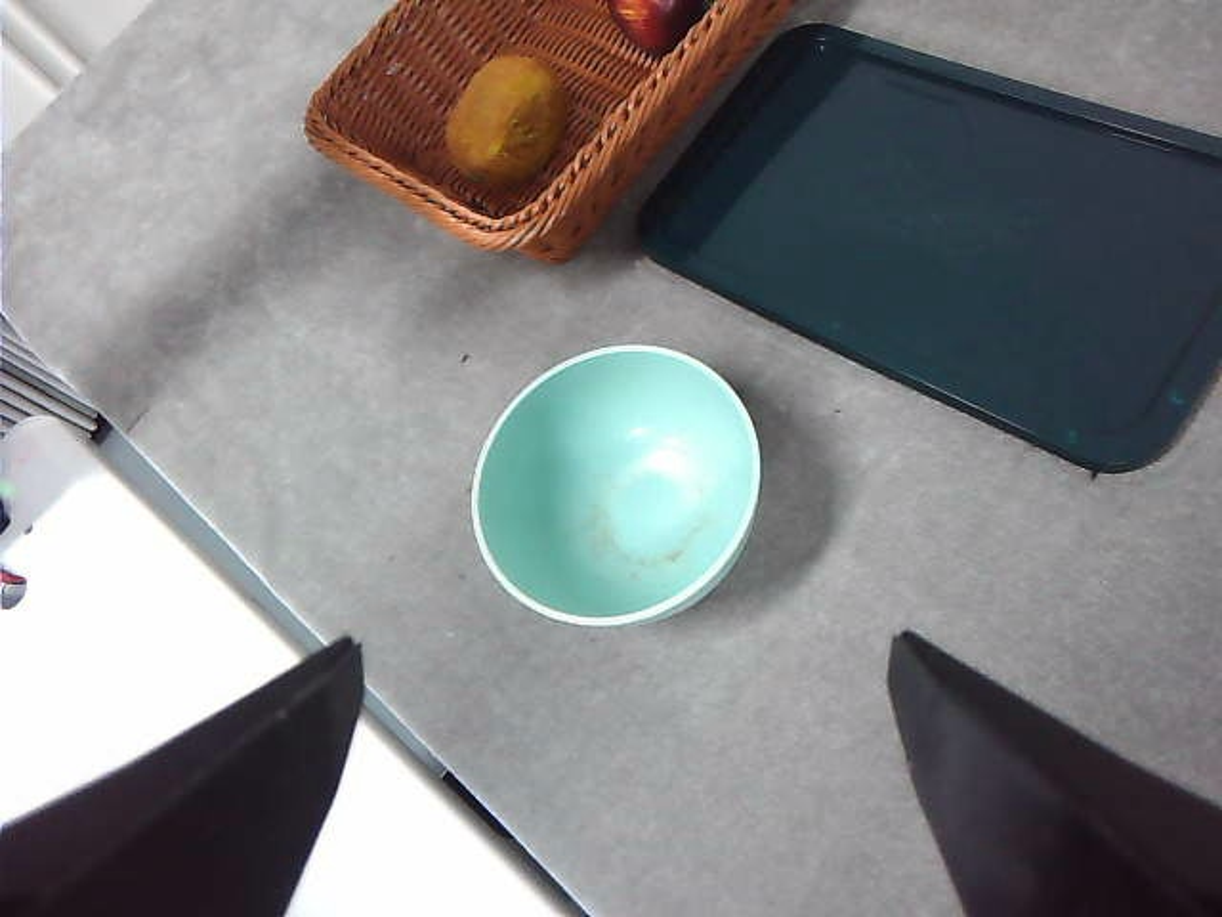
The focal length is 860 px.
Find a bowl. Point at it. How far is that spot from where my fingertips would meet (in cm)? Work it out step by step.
Where the fingertips would meet: at (633, 663), depth ≈ 12.3 cm
Bowl: at (617, 472), depth ≈ 40.0 cm
Forward = object depth − fingertip depth = 40.0 − 12.3 = 27.7 cm
Right of the fingertips ≈ -0.5 cm
Down from the fingertips ≈ -2.2 cm
Total distance = √(forward² + right² + down²) = √(27.7² + (-0.5)² + (-2.2)²) = 27.8 cm
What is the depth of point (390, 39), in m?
0.495
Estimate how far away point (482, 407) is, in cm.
44.1
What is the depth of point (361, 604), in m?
0.414
